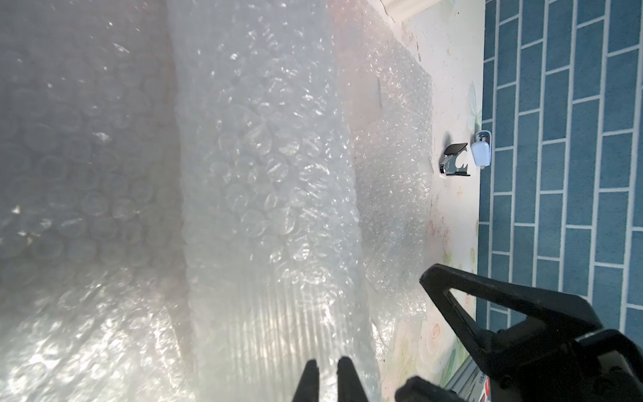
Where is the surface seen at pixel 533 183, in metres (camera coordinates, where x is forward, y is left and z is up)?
(0.516, -0.442, 0.034)

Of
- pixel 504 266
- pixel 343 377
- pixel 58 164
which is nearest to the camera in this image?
pixel 343 377

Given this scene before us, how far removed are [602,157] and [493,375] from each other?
53.8cm

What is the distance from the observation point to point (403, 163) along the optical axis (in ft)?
0.984

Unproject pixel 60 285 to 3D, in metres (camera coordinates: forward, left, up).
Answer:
(0.109, 0.110, -0.033)

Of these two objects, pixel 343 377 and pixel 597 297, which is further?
pixel 597 297

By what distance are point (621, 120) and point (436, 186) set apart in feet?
1.200

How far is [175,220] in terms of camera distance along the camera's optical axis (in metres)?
0.138

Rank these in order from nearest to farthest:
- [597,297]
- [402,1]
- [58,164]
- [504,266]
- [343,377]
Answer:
[343,377] → [58,164] → [402,1] → [597,297] → [504,266]

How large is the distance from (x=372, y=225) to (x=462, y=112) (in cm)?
31.8

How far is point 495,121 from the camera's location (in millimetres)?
566

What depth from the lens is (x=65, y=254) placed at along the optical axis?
11.0 centimetres

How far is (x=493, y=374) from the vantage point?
0.440ft

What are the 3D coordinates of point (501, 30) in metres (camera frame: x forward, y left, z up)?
(0.553, -0.387, 0.342)

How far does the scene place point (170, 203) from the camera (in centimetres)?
13.6

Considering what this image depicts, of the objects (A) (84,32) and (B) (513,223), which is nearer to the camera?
(A) (84,32)

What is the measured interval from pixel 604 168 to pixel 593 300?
0.230 meters

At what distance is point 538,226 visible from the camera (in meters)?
0.511

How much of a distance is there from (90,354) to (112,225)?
5.6 cm

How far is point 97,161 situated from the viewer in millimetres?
118

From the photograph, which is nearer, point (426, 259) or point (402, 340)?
point (402, 340)

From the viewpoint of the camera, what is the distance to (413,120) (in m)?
0.315
